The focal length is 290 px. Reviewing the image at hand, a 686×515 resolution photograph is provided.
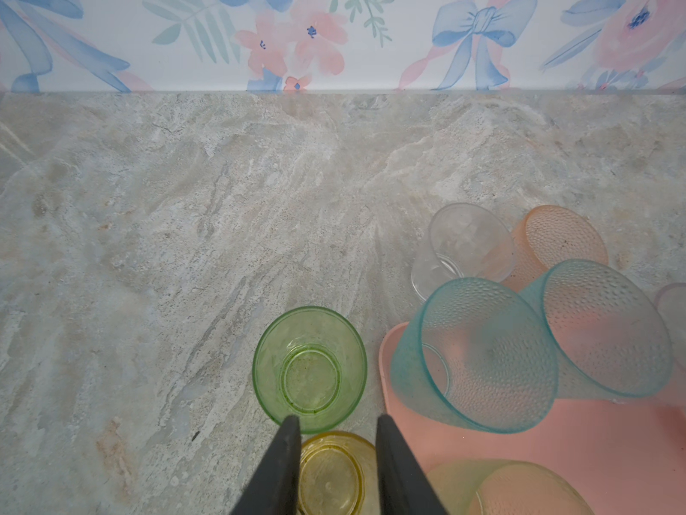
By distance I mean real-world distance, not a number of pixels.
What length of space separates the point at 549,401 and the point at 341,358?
15.1 centimetres

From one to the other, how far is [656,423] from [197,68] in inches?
25.12

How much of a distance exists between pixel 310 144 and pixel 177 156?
0.16 m

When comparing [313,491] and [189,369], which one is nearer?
[313,491]

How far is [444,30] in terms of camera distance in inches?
16.38

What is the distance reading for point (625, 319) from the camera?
191mm

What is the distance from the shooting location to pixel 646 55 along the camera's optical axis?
49.4 cm

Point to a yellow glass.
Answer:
(331, 479)

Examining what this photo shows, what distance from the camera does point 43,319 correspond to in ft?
0.84

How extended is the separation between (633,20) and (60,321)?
0.81 meters

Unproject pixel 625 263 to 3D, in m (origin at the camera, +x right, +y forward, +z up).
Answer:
(0.336, 0.345, -0.007)

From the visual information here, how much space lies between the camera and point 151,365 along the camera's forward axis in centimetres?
24.8

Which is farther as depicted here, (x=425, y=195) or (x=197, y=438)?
(x=425, y=195)

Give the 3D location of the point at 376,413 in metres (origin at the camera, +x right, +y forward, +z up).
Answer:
(0.029, 0.250, -0.127)

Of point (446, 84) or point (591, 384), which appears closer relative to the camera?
point (591, 384)

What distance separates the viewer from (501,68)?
474 millimetres

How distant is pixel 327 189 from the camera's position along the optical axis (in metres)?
0.35

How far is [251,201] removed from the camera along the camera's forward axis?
1.089 feet
